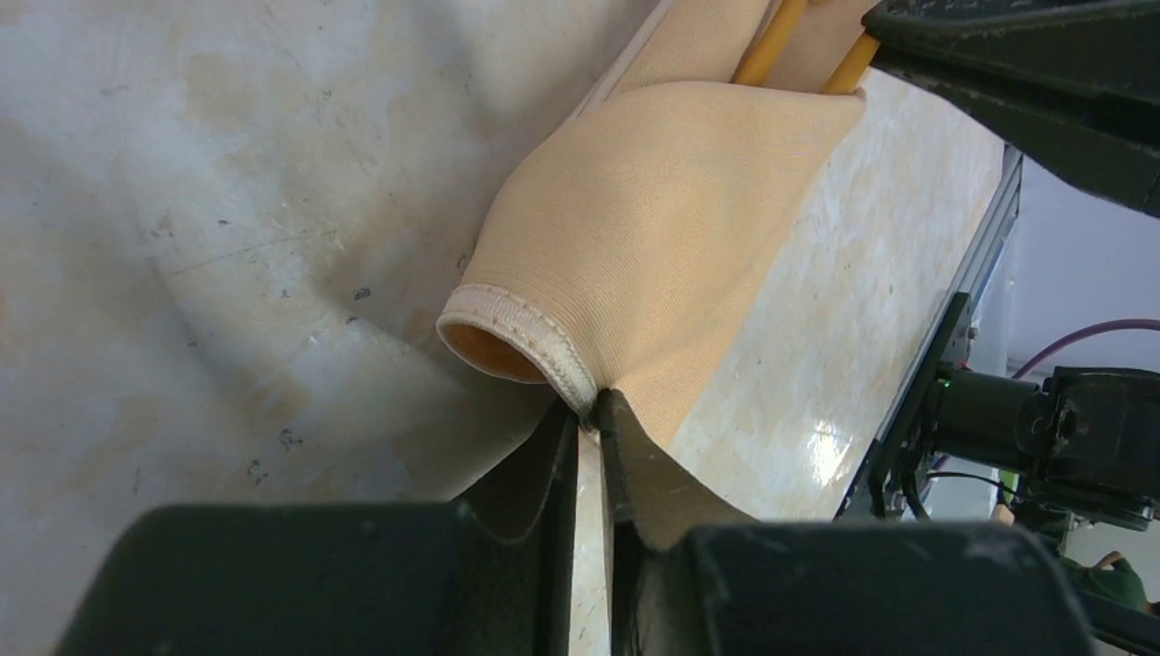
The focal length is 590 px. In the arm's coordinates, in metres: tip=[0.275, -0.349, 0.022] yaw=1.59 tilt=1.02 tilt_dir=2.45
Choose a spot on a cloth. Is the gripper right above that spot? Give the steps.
Cloth: at (642, 217)
Spot straight below the gripper: (569, 399)
Gap right in the image ≈ -0.001 m
Gap up in the image ≈ 0.046 m
Image right, in the arm's axes = (cos(yaw), sin(yaw)) = (cos(1.59), sin(1.59)) = (-0.019, 1.000)
Image up, in the arm's axes = (-sin(yaw), cos(yaw)) = (-1.000, -0.019)
Move = gap right · image right + gap up · image up = -0.001 · (-0.019, 1.000) + 0.046 · (-1.000, -0.019) = (-0.046, -0.002) m
New position = tip + move = (0.275, -0.349) + (-0.046, -0.002) = (0.229, -0.351) m
Length of the move = √((-0.046)² + (-0.002)²) = 0.046 m
Lined up (within 0.02 m)? 0.046 ≥ 0.02, so no
